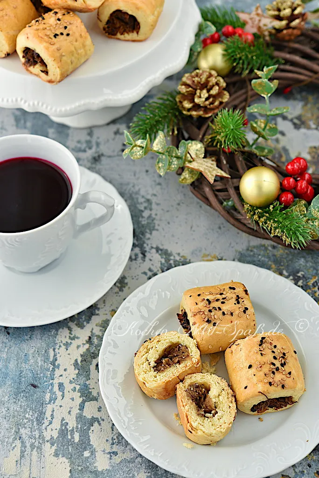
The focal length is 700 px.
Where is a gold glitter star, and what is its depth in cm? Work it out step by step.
Position in the image: (207, 168)
Edges: (188, 163), (230, 177)
Span in the image = √((230 − 188)² + (177 − 163)²) = 44 px
Real span ≈ 4.2 cm
Distance = focal length × real span ÷ span in the image = 700 × 4.2 ÷ 44 = 66.8 cm
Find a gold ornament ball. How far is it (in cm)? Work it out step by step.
Position in the image: (260, 186)
Edges: (243, 199), (275, 173)
Span in the image = √((275 − 243)² + (199 − 173)²) = 41 px
Real span ≈ 3.9 cm
Distance = focal length × real span ÷ span in the image = 700 × 3.9 ÷ 41 = 66.6 cm
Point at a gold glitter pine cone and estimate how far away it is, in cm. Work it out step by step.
Position in the image: (201, 94)
Edges: (177, 104), (225, 82)
Span in the image = √((225 − 177)² + (104 − 82)²) = 53 px
Real span ≈ 5.4 cm
Distance = focal length × real span ÷ span in the image = 700 × 5.4 ÷ 53 = 71.3 cm
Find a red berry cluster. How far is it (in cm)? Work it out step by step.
Position in the image: (227, 34)
Edges: (201, 40), (252, 33)
Span in the image = √((252 − 201)² + (40 − 33)²) = 51 px
Real span ≈ 5.7 cm
Distance = focal length × real span ÷ span in the image = 700 × 5.7 ÷ 51 = 78.2 cm
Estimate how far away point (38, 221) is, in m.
0.616
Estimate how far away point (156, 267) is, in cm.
70.6
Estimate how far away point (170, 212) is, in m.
0.741
